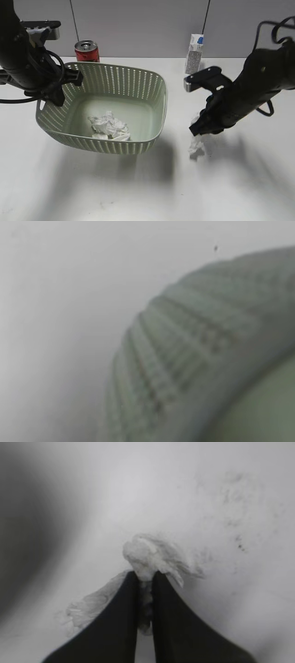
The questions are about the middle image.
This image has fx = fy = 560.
direct distance the surface at <24, 372>–the surface at <2, 378>: 0.9 centimeters
the surface at <2, 378> depth (from camera): 22.7 centimeters
Euclidean distance the surface at <88, 403> to the surface at <240, 243>: 9.1 centimeters
depth to the surface at <22, 327>: 22.8 centimeters
